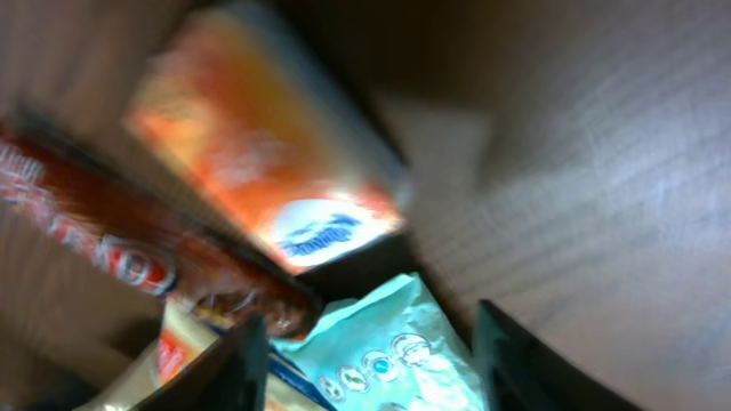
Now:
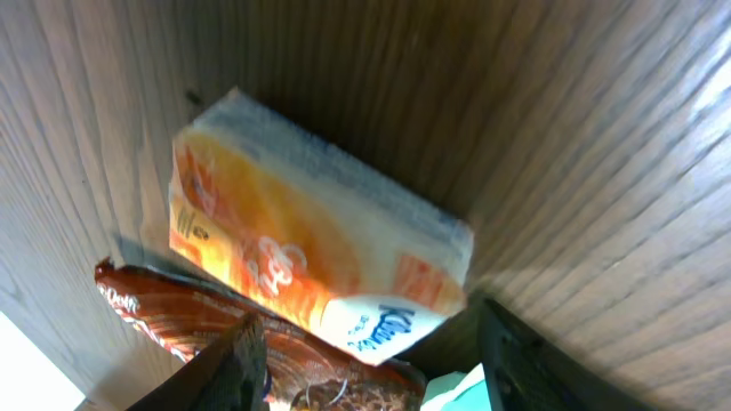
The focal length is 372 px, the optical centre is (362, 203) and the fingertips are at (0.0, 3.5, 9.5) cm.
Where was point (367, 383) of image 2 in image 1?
[272, 296]
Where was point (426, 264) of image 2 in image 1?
[382, 188]
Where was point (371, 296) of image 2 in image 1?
[330, 203]
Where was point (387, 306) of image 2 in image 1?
[339, 215]
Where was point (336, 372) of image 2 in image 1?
[247, 282]
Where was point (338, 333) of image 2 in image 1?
[279, 235]
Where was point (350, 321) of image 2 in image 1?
[298, 224]
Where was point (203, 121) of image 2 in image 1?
[228, 11]
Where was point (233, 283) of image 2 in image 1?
[186, 171]
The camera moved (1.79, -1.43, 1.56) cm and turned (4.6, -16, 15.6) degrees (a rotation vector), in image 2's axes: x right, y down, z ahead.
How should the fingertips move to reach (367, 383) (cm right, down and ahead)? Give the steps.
Same point in image 1: (272, 296)
Lens distortion: small
Without the rotation = (272, 296) rotated by (-4.6, 16, -15.6) degrees = (408, 333)
Shift in y = 333 - 383 = -50 px
Pixels from centre = 333 - 203 = 130 px
Depth = (focal length × move down - pixels from centre × move ahead) / shift = (372 × (-1.43) - 130 × 1.56) / (-50) = (-531.96 - 202.8) / (-50) = -734.76 / (-50) = 14.7 cm
Right of the camera = (x - centre x) × depth / focal length = (367 - 362) × 14.7 / 372 = 0.2 cm
Down from the camera = (y - centre y) × depth / focal length = (383 - 203) × 14.7 / 372 = 7.1 cm
From the fingertips = (right, down, depth) - fingertips = (0.2, 7.1, 14.7) - (0.0, 3.5, 9.5) = (0.2, 3.6, 5.2) cm
If I closed now, would that point be between the fingertips? no
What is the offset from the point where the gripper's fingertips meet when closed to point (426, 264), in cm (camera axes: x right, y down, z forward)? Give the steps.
Same point in image 1: (382, 188)
Lens distortion: small
Without the rotation = (382, 188) rotated by (-4.6, 16, -15.6) degrees = (488, 198)
Shift in y = 198 - 264 = -66 px
Pixels from centre = 198 - 203 = -5 px
Depth = (focal length × move down - pixels from centre × move ahead) / shift = (372 × (-1.43) - (-5) × 1.56) / (-66) = (-531.96 - (-7.8)) / (-66) = -524.16 / (-66) = 7.9 cm
Right of the camera = (x - centre x) × depth / focal length = (426 - 362) × 7.9 / 372 = 1.4 cm
Down from the camera = (y - centre y) × depth / focal length = (264 - 203) × 7.9 / 372 = 1.3 cm
From the fingertips = (right, down, depth) - fingertips = (1.4, 1.3, 7.9) - (0.0, 3.5, 9.5) = (1.4, -2.2, -1.6) cm
If I closed now, would that point be between the fingertips? no
